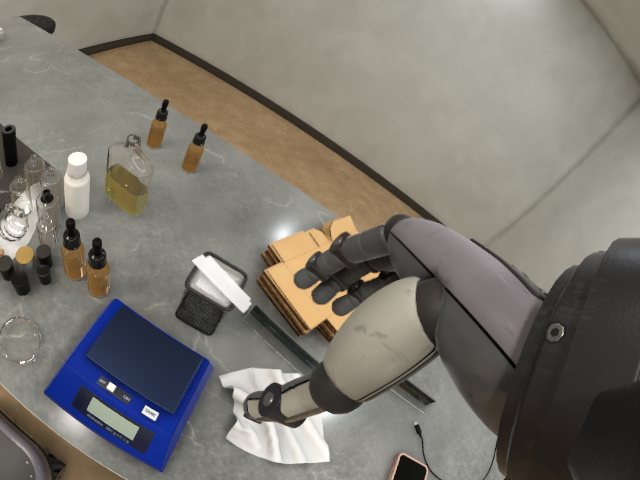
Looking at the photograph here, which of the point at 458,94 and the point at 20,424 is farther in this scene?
the point at 458,94

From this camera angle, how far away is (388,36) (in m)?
2.08

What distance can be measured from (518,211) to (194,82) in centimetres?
313.5

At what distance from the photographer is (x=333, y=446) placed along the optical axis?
41.5cm

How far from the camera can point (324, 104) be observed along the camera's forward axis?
100.24 inches

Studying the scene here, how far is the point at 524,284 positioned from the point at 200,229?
54.2 cm

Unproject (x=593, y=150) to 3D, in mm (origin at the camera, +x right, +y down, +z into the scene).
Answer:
(2426, -794, 2035)

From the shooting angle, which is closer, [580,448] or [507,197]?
[580,448]

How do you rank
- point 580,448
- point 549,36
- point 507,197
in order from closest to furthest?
point 580,448 → point 549,36 → point 507,197

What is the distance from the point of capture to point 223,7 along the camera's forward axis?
216.1 cm

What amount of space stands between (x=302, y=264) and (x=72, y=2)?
2444 mm

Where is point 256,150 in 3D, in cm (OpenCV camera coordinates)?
(-44.5, -62.7, 215.8)

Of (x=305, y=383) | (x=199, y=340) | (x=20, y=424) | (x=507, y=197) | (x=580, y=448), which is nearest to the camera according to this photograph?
(x=580, y=448)

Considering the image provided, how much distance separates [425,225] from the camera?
10.2 centimetres

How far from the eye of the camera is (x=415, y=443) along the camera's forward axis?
0.49 metres

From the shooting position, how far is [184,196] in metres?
0.56

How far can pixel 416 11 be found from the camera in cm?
189.9

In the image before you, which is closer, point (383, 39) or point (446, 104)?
point (383, 39)

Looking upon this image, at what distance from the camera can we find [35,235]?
34.8 cm

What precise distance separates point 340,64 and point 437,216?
164.1 centimetres

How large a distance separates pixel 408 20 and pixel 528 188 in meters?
1.79

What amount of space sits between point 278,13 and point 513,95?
6.579 feet

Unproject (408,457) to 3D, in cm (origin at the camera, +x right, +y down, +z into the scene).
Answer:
(15.2, 37.3, 44.8)
